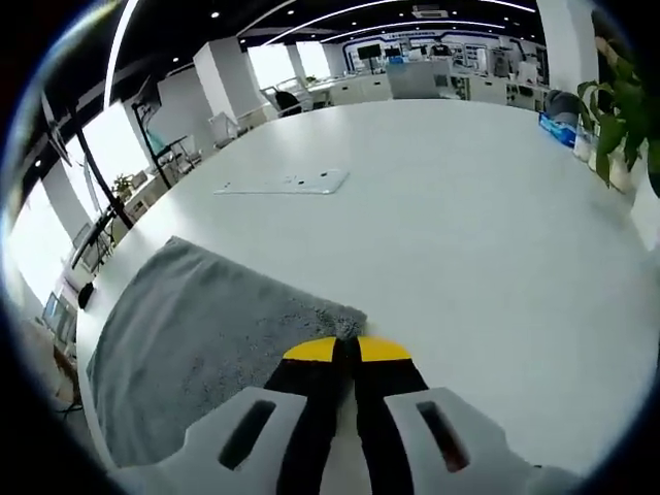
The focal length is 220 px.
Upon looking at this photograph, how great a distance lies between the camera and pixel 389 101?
625mm

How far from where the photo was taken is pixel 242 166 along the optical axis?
0.45 metres

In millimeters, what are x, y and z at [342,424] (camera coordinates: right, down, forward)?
(1, 100, 88)

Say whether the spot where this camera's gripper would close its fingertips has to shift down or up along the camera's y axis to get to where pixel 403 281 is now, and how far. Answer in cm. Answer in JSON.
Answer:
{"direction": "up", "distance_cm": 2.7}

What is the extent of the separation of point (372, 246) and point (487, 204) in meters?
0.13

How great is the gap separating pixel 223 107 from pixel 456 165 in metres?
4.59

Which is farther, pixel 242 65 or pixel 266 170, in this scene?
pixel 242 65

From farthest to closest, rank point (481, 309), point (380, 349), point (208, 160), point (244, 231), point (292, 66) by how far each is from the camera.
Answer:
point (292, 66) → point (208, 160) → point (244, 231) → point (481, 309) → point (380, 349)

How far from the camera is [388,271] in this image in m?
0.16

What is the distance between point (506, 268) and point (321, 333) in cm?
14.1

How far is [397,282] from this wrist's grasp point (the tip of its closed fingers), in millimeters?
45

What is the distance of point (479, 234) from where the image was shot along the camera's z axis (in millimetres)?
159

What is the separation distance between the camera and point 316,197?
25.8cm

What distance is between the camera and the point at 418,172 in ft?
0.81

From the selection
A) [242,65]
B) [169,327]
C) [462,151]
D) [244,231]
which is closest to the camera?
[169,327]

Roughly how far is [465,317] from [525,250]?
86 mm

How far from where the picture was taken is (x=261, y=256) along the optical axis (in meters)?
0.21

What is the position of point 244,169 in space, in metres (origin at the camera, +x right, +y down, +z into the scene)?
(-0.211, -0.157, 0.429)

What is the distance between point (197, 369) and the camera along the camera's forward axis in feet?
0.38

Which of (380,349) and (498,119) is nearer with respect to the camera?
(380,349)

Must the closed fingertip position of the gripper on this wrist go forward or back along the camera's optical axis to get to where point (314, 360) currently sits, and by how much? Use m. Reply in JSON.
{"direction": "back", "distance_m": 0.045}

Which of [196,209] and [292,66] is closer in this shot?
[196,209]

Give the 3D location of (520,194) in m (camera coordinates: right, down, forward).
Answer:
(0.198, -0.052, 0.178)

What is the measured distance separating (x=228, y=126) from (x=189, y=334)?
335.1 cm

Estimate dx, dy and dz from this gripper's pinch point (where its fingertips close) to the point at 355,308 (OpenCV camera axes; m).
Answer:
(-0.003, -0.014, 0.003)

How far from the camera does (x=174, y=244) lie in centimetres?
25.5

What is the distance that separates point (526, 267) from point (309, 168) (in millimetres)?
311
